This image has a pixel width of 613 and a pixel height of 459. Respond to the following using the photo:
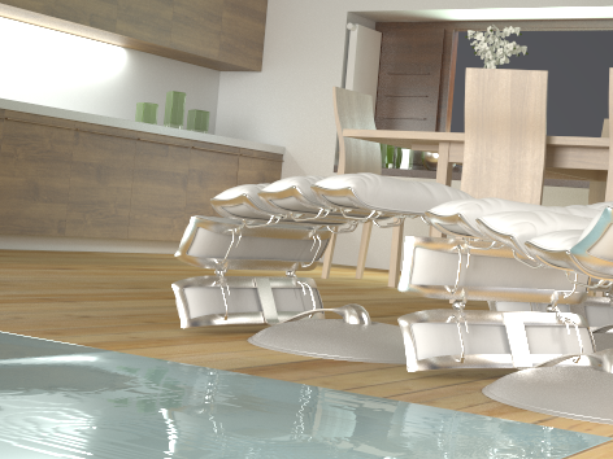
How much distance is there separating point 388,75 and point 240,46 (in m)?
1.09

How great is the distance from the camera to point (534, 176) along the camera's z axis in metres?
4.84

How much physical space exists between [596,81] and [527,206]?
5.34m

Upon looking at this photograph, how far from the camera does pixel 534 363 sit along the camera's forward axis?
2.56m

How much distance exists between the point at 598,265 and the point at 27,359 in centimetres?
110

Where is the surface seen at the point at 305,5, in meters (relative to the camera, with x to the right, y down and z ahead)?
(0.00, -1.62, 8.28)

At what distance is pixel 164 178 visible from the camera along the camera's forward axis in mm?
7294

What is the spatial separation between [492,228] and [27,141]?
4.55 metres

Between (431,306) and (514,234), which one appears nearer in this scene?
(514,234)

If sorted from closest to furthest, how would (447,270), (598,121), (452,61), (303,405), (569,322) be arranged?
(303,405) < (447,270) < (569,322) < (598,121) < (452,61)

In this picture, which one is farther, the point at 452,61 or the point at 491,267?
the point at 452,61

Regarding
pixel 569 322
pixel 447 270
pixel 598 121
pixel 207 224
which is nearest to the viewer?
pixel 447 270

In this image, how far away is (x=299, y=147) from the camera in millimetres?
8268

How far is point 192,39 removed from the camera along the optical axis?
25.6 feet

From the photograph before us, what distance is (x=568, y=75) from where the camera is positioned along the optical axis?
760 cm

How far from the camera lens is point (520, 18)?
7.72 m

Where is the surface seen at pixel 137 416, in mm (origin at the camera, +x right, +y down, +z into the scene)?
(-254, 282, 1771)

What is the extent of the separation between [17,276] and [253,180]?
148 inches

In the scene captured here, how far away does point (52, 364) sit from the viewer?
2238 millimetres

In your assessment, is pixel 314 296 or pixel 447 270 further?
pixel 314 296

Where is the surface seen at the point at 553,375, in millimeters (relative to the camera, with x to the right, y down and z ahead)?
(486, 287, 2244)

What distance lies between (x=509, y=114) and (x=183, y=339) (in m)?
2.44

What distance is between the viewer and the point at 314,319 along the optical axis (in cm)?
298
